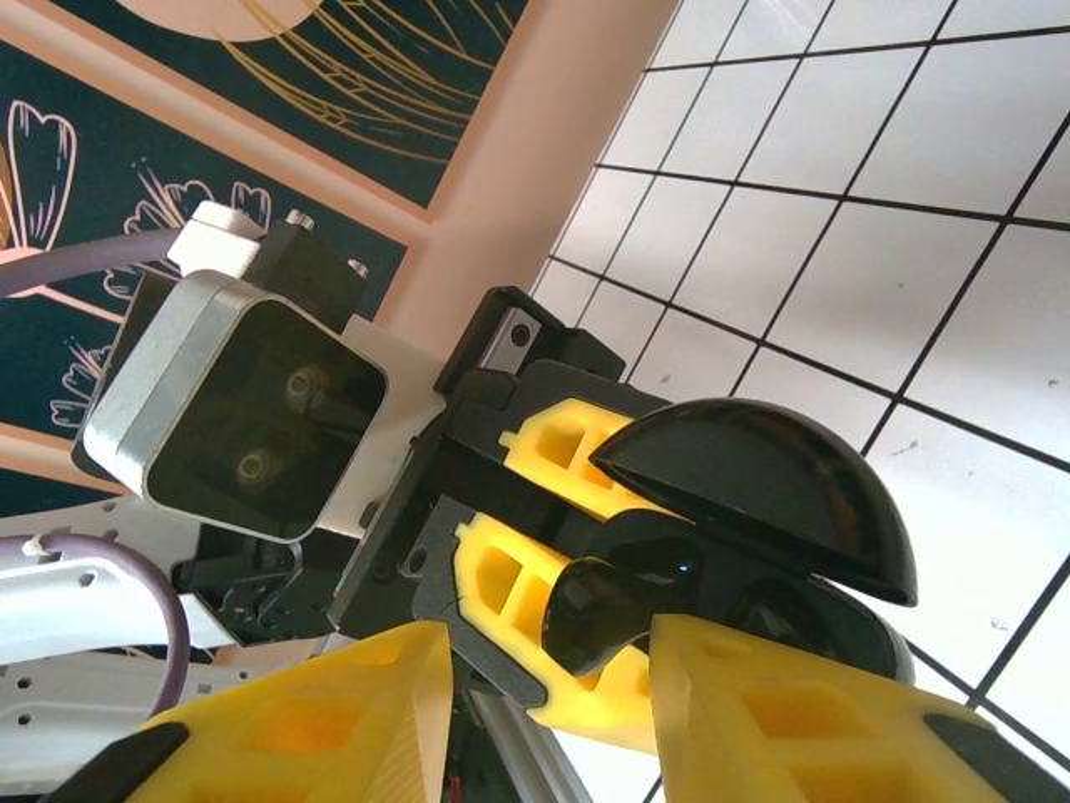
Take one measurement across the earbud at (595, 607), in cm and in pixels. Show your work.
Physical size ≈ 1.8 cm
Edges: (541, 647), (643, 574)
Apparent size = √((643 − 541)² + (647 − 574)²) = 125 px
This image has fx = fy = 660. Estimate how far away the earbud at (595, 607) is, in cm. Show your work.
Distance = focal length × physical size / apparent size = 660 × 1.8 / 125 = 9.5 cm
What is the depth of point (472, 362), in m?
0.165
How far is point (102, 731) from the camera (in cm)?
37.6
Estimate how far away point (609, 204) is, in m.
0.615
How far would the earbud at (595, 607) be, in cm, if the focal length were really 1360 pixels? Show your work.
Distance = focal length × physical size / apparent size = 1360 × 1.8 / 125 = 19.6 cm
